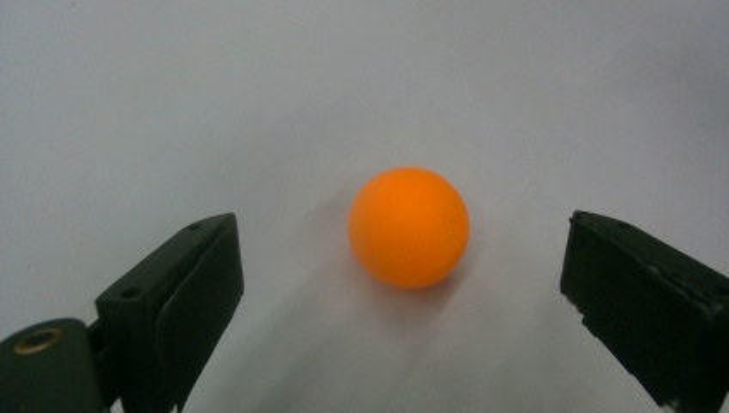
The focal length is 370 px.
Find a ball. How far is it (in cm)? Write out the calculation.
Position in the image: (410, 226)
Opposite edges: (365, 184), (452, 270)
Size in the image = √((452 - 365)² + (270 - 184)²) = 122 px
True size ≈ 3.8 cm
Depth = focal length · true size / size in the image = 370 · 3.8 / 122 = 11.5 cm
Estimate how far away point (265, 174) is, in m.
0.158
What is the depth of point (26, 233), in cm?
13.4
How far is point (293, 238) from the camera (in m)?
0.143
